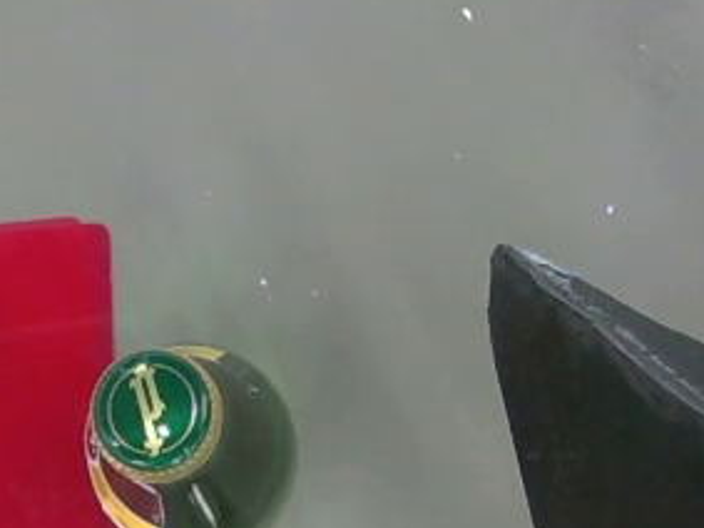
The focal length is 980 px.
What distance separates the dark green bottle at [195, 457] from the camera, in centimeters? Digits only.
21
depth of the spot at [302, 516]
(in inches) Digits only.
15
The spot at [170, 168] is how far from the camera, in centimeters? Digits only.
41
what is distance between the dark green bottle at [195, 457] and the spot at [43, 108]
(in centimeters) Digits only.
25
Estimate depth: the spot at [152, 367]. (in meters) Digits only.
0.21
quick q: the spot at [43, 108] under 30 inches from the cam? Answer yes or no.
Yes
